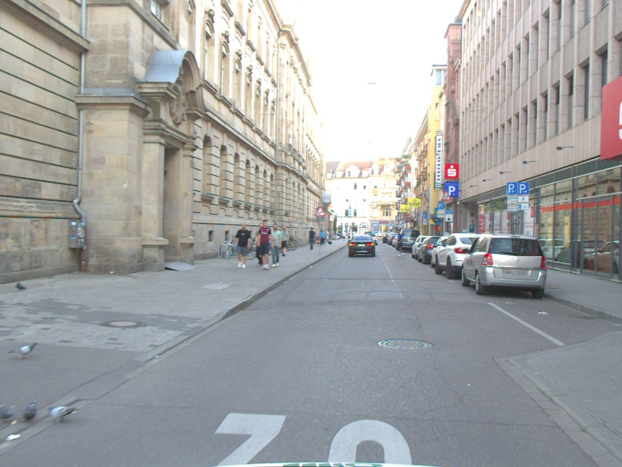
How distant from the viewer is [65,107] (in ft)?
57.4

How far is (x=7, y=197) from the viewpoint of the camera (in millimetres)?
14771

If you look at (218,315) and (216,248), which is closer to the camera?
(218,315)

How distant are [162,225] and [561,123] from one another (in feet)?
53.8

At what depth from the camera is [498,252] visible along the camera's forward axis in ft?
53.8

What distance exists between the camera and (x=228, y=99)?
33.9 metres

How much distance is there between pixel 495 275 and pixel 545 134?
14862mm

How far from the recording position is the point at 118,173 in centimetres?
1826

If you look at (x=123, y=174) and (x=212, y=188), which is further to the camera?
(x=212, y=188)

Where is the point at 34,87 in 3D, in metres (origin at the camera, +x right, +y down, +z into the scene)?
(-7.06, -3.55, 15.91)

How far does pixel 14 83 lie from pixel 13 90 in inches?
7.7

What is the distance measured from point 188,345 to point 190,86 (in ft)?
49.8

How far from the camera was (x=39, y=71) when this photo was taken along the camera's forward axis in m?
16.1

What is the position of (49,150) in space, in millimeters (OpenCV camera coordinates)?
(-7020, -2126, 16685)

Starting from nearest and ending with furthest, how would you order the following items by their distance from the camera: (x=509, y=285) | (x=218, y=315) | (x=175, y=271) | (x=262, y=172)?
(x=218, y=315) → (x=509, y=285) → (x=175, y=271) → (x=262, y=172)

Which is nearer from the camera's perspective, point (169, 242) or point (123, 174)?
point (123, 174)

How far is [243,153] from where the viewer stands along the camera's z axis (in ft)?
126

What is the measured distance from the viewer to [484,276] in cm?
1663

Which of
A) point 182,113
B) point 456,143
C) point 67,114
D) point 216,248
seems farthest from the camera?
point 456,143

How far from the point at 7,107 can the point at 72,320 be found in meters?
6.96

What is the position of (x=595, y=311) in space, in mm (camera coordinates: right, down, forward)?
(6071, 1589, 13527)

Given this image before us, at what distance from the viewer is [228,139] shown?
111 ft

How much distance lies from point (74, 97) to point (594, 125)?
17.1 meters
